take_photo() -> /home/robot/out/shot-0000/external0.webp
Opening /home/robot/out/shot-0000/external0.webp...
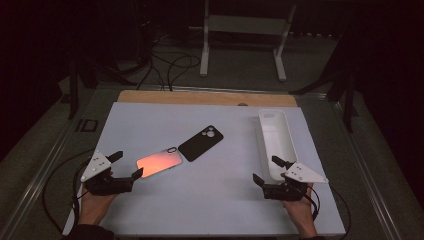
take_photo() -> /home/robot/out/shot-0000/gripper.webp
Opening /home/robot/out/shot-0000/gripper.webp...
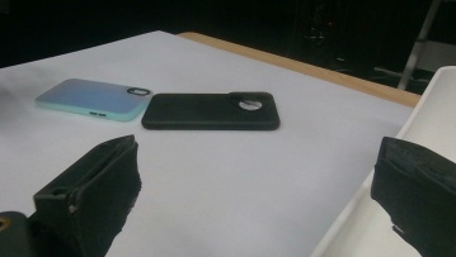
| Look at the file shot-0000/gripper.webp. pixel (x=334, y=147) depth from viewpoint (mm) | 297 |
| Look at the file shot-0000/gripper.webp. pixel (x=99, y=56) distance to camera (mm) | 521 |
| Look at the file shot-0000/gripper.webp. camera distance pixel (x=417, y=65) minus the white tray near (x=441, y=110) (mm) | 1192 |
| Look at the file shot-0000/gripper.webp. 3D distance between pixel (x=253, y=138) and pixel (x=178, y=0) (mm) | 1314 |
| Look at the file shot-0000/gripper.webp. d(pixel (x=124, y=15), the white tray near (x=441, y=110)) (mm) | 1210 |
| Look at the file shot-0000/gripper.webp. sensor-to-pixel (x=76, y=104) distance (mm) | 357 |
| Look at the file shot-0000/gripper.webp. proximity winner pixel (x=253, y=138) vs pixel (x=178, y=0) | pixel (x=253, y=138) |
